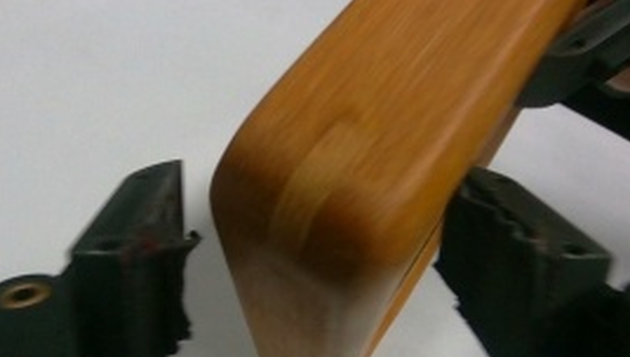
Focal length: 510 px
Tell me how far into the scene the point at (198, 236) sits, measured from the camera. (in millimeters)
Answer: 221 mm.
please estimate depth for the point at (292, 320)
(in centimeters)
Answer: 10.3 cm.
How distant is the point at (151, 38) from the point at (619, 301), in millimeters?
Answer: 338 mm.
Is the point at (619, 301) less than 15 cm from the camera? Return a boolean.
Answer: True
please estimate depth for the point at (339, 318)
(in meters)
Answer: 0.091 m.
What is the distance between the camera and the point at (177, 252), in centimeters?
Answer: 8.5 cm.
